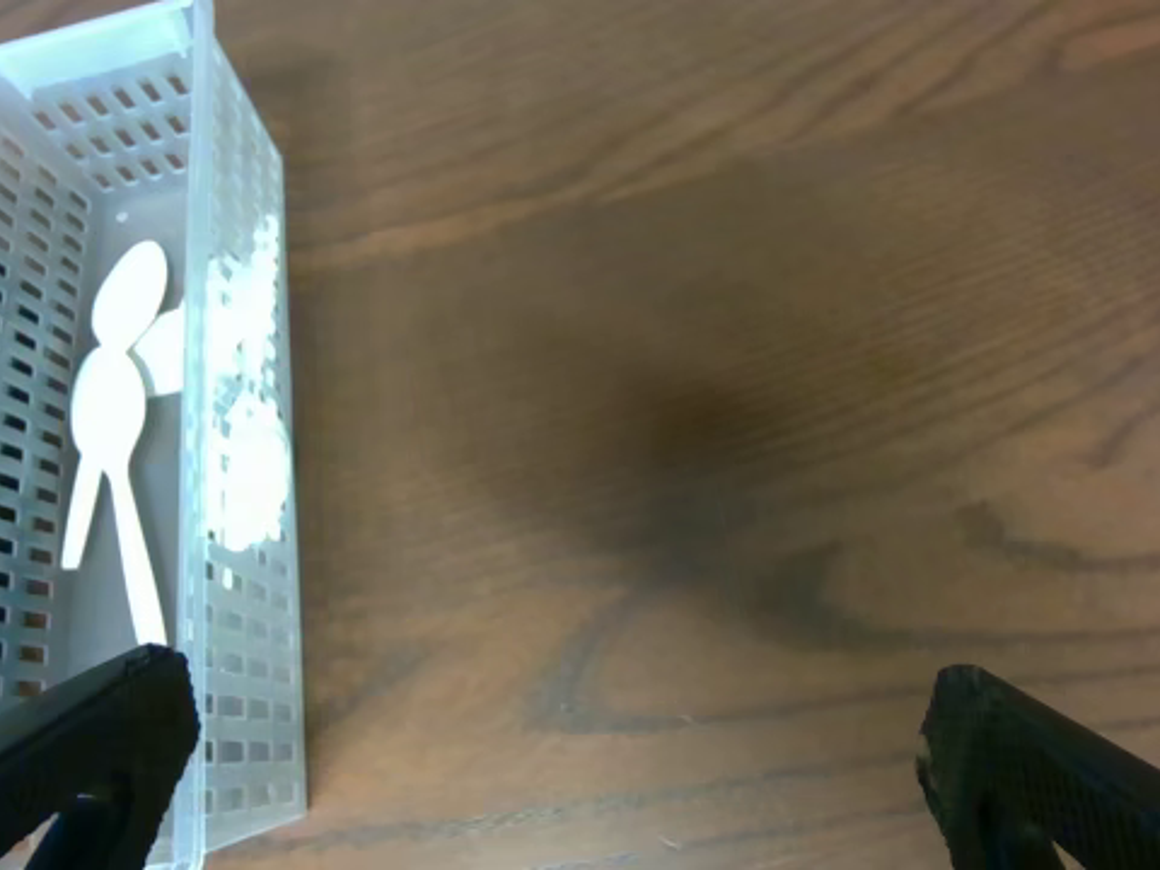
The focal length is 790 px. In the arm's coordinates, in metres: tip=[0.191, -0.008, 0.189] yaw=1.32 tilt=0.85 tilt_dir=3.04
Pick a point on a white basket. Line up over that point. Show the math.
White basket: at (102, 153)
Spot straight below the gripper: (652, 750)
Offset right in the picture ~ -0.256 m
Offset up in the picture ~ 0.273 m
Picture right, in the arm's axes = (cos(yaw), sin(yaw)) = (cos(1.32), sin(1.32)) = (0.248, 0.969)
Picture up, in the arm's axes = (-sin(yaw), cos(yaw)) = (-0.969, 0.248)
Move = offset right * picture right + offset up * picture up = -0.256 * (0.248, 0.969) + 0.273 * (-0.969, 0.248) = (-0.328, -0.180) m
New position = tip + move = (0.191, -0.008) + (-0.328, -0.180) = (-0.137, -0.188) m
Length of the move = sqrt((-0.328)**2 + (-0.180)**2) = 0.374 m
Lined up to begin with (within 0.02 m)? 0.374 >= 0.02, so no
